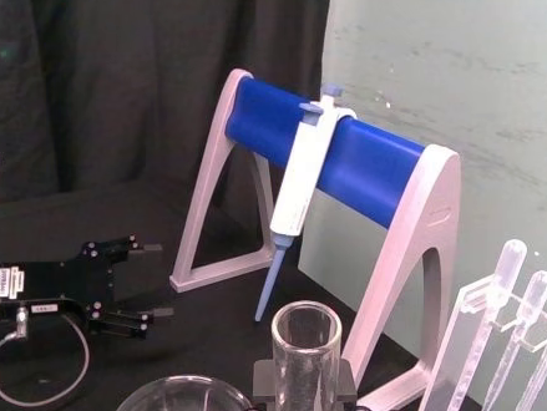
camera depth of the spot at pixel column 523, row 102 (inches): 27.4
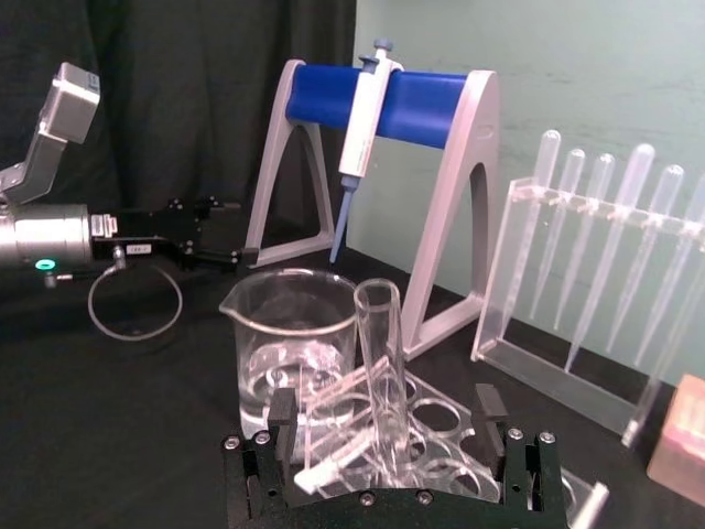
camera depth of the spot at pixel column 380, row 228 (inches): 41.6
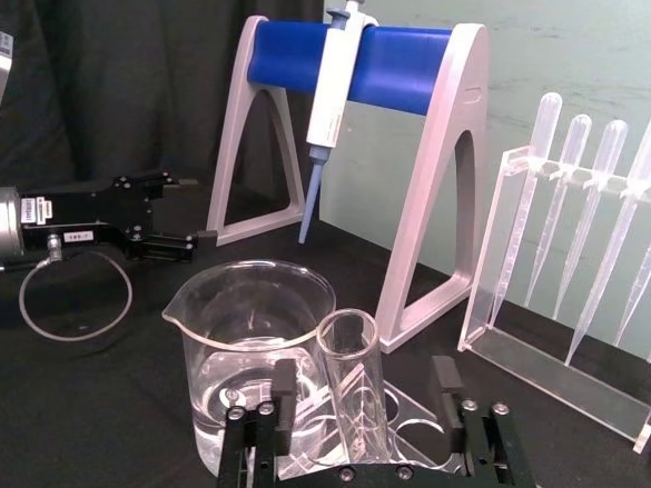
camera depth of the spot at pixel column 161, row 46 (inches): 29.8
